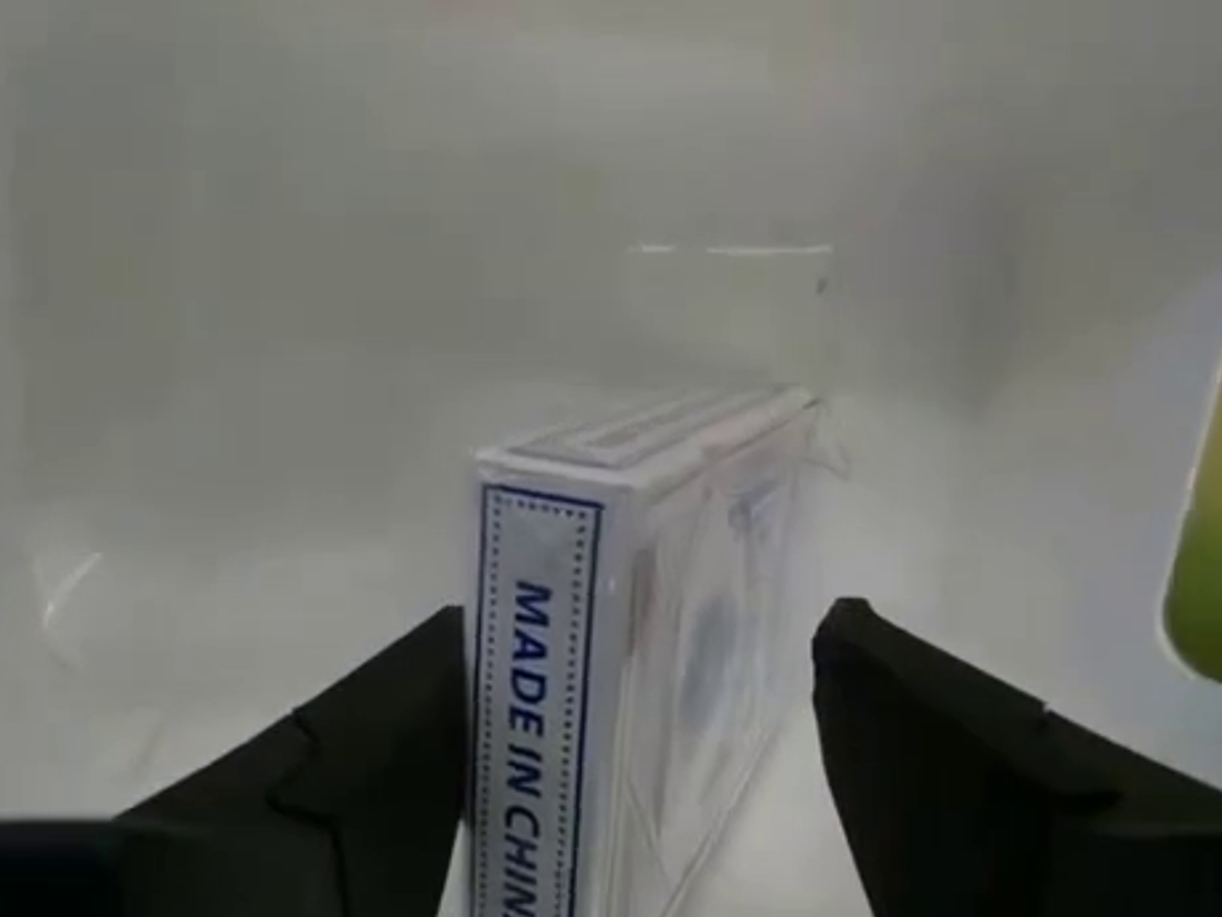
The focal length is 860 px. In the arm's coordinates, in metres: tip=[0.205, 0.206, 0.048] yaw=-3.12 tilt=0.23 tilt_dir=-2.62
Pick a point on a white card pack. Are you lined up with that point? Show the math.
White card pack: at (599, 663)
Going straight down, the gripper lands at: (557, 517)
Gap right in the image ≈ -0.012 m, after correcting for the viewing angle (in raw pixels, the point is right of the landing spot)
Gap up in the image ≈ 0.008 m, after correcting for the viewing angle (in raw pixels, the point is below the landing spot)
Image right, in the arm's axes = (cos(yaw), sin(yaw)) = (cos(-3.12), sin(-3.12)) = (-1.000, -0.022)
Image up, in the arm's axes = (-sin(yaw), cos(yaw)) = (0.022, -1.000)
Move = gap right · image right + gap up · image up = -0.012 · (-1.000, -0.022) + 0.008 · (0.022, -1.000) = (0.012, -0.008) m
Target = tip + move = (0.205, 0.206) + (0.012, -0.008) = (0.217, 0.198) m
Distance to move = √(0.012² + (-0.008)²) = 0.014 m
Lined up (within 0.02 m)? 0.014 < 0.02, so yes
